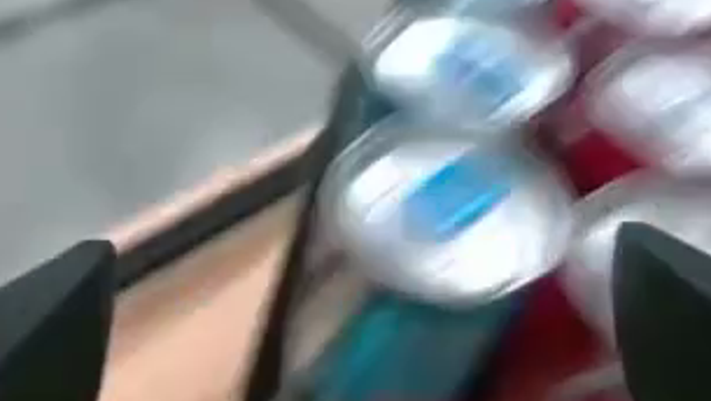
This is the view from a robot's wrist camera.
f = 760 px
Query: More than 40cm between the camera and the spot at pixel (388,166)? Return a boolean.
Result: False
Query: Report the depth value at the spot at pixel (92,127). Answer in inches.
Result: 65.8in.
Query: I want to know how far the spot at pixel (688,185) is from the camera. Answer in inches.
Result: 8.4in.
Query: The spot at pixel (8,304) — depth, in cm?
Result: 7.8cm.
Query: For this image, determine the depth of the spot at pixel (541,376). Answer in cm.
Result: 19.9cm.
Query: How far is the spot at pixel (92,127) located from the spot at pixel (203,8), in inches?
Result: 20.9in.
